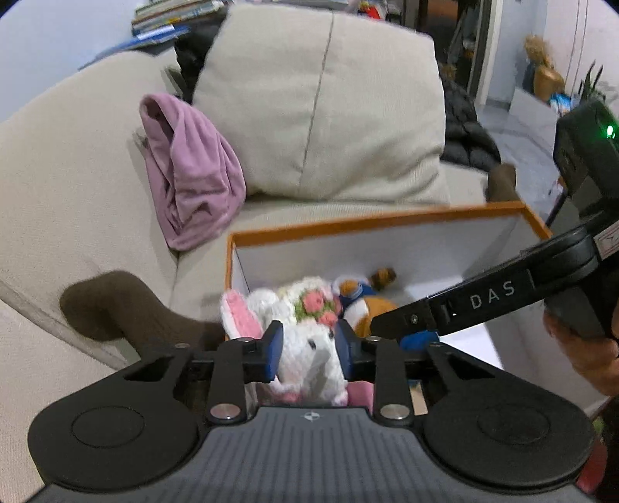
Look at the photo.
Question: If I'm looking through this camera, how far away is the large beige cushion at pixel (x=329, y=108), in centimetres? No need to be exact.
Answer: 35 cm

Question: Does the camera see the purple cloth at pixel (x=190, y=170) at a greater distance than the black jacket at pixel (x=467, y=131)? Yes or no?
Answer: no

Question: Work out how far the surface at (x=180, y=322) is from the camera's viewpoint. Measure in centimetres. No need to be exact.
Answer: 21 cm

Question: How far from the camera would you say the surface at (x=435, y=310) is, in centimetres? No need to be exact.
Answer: 13 cm

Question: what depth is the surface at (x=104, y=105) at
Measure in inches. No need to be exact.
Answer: 10 in

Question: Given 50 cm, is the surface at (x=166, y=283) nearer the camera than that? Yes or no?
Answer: yes

